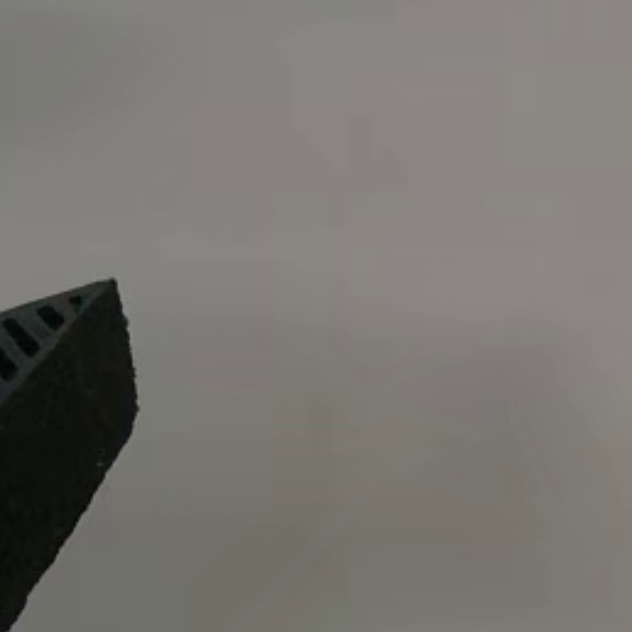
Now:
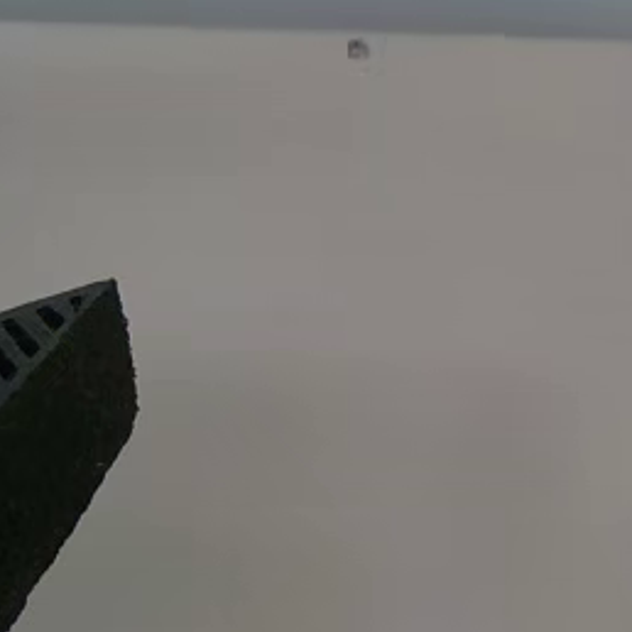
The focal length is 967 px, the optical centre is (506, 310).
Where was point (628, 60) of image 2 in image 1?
out of view
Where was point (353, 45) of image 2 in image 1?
out of view
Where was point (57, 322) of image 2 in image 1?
on the gripper
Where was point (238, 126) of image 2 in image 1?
out of view
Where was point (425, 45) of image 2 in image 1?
out of view
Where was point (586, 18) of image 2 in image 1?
out of view
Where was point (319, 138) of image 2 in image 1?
out of view
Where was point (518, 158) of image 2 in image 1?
out of view
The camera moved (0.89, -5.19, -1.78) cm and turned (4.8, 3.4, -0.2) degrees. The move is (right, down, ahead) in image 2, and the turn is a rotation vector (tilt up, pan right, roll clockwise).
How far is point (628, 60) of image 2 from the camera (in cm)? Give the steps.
In image 1: out of view, so can't triangulate
Depth by eye ≈ 55.9 cm
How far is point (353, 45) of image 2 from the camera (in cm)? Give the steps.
In image 1: out of view, so can't triangulate
Depth by eye ≈ 56.1 cm
